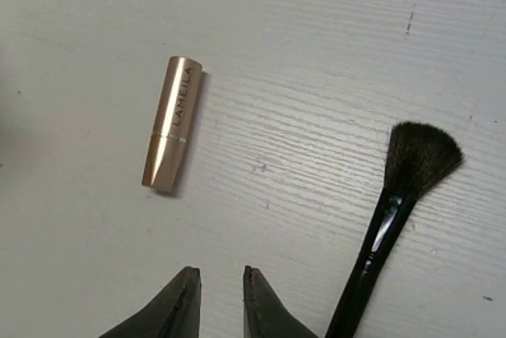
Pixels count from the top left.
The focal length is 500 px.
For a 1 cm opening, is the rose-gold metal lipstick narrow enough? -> No.
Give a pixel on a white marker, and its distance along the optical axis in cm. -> No white marker in view.
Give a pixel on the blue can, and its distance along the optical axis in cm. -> Not visible.
